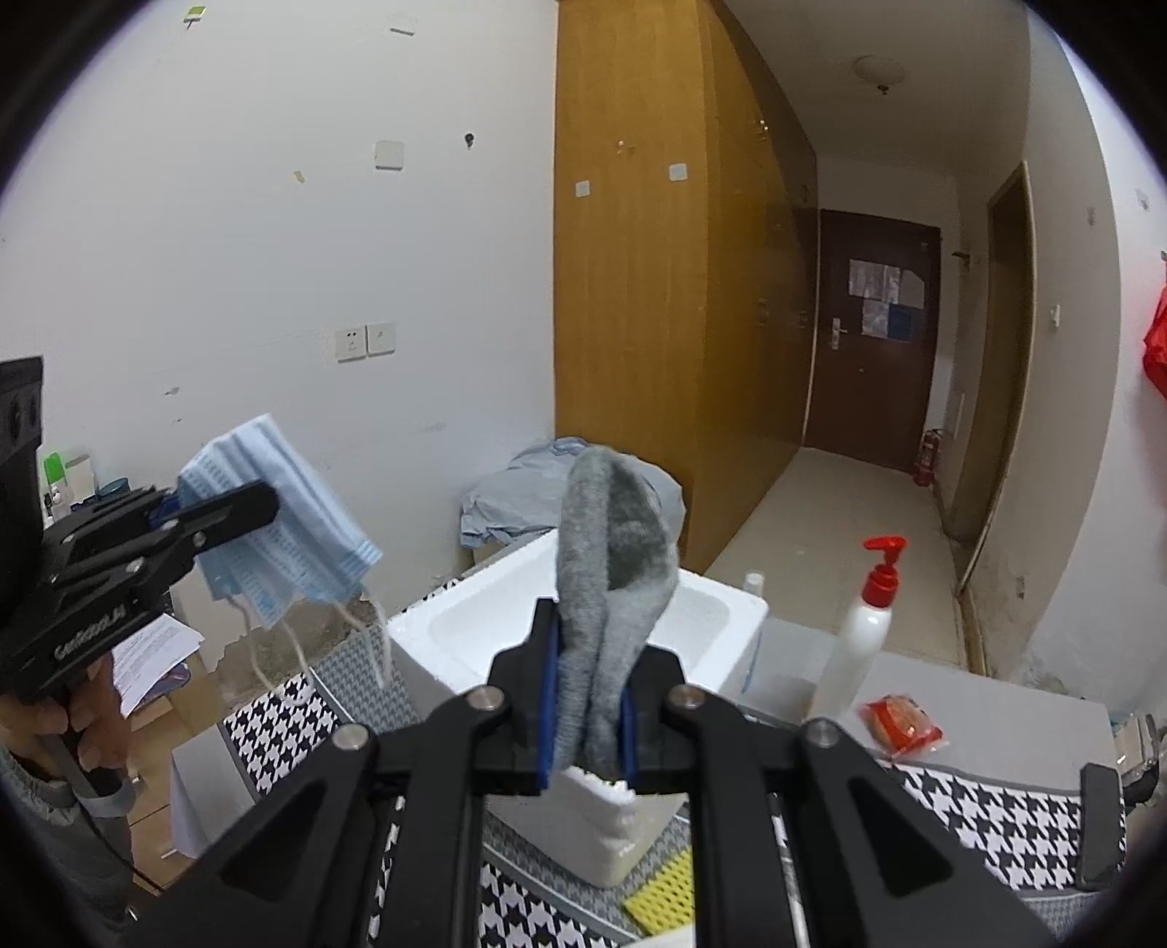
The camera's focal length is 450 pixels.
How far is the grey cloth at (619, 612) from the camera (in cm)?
10.1
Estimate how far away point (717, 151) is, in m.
1.056
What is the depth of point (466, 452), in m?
1.396
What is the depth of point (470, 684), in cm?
20.7
